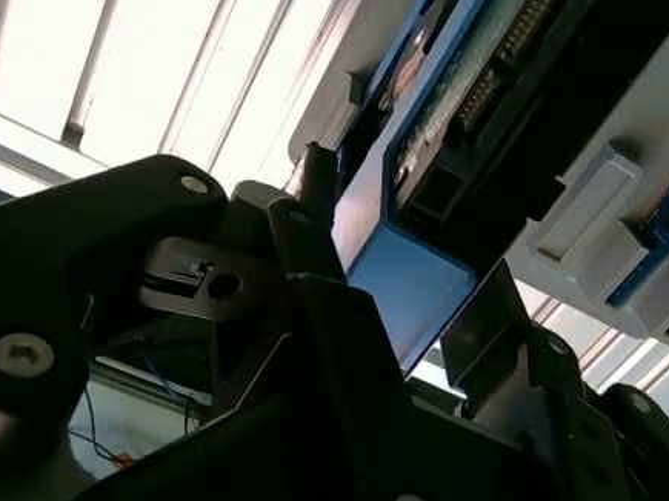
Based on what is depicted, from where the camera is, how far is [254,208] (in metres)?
0.11

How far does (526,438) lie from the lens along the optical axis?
92 millimetres

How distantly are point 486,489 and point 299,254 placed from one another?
4.8 cm

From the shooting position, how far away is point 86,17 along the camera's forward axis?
0.25m

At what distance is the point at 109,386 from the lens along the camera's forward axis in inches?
49.65

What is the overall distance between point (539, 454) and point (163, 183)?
73 millimetres

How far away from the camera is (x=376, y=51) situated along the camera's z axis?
24.0 cm

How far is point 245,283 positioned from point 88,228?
0.03m

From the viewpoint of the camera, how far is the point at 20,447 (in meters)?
0.06

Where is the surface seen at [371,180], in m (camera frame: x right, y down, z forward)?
(0.008, -0.015, 0.136)

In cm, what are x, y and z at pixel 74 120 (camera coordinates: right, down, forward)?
(-11.3, -5.7, 26.9)

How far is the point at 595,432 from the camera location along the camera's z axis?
3.52 inches

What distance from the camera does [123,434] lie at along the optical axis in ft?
4.36

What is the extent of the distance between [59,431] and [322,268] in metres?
0.05

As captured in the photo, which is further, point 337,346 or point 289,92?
point 289,92

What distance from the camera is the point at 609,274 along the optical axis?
0.26 m

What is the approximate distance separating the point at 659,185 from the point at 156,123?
0.22 m

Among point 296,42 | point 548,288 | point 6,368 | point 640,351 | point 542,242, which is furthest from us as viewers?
point 640,351

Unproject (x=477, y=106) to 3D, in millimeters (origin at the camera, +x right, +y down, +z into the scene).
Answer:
(25, -25, 104)

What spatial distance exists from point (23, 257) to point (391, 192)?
0.07 metres

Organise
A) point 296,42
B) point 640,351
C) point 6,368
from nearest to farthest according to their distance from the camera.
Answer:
point 6,368 < point 296,42 < point 640,351

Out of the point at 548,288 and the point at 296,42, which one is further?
the point at 548,288

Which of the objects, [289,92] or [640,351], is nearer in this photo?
[289,92]
